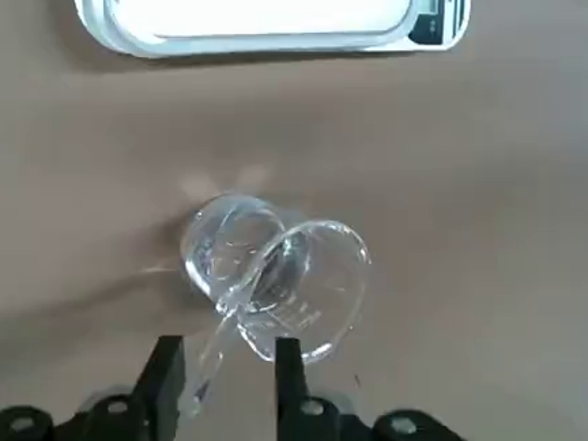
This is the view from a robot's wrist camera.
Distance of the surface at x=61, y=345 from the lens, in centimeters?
About 22.9 cm.
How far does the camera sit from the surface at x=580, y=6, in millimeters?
About 361 mm.
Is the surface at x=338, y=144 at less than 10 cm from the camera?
No.
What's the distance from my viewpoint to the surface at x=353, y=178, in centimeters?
About 29.2 cm.
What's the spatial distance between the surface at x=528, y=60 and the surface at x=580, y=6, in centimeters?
About 6.1 cm.
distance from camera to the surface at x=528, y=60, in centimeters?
About 34.6 cm.
